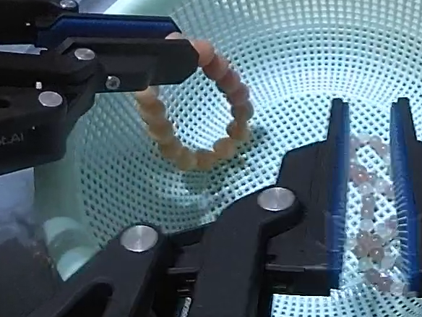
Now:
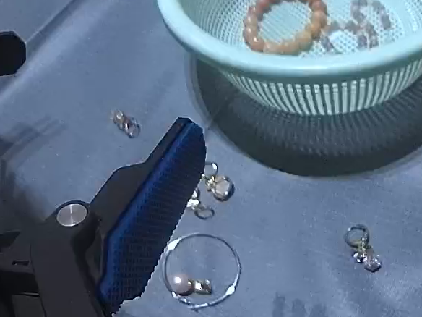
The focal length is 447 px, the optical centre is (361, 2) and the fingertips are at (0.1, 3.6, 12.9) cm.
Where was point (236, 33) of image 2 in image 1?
[206, 139]
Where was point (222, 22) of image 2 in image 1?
[189, 117]
